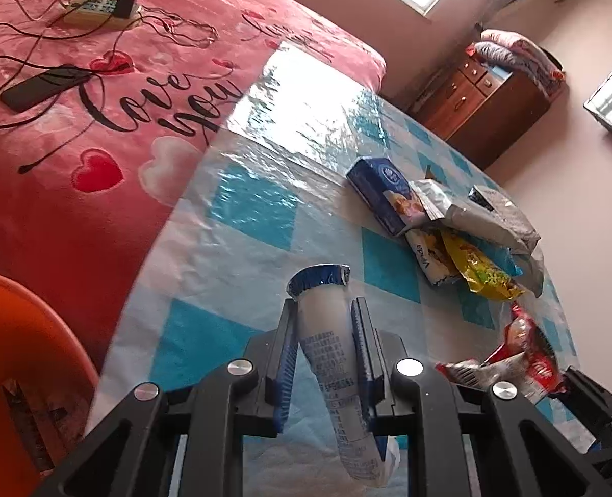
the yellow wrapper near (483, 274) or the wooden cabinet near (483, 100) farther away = The wooden cabinet
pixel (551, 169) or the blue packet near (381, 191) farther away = Pixel (551, 169)
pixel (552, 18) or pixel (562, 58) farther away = Pixel (552, 18)
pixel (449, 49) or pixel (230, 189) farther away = Pixel (449, 49)
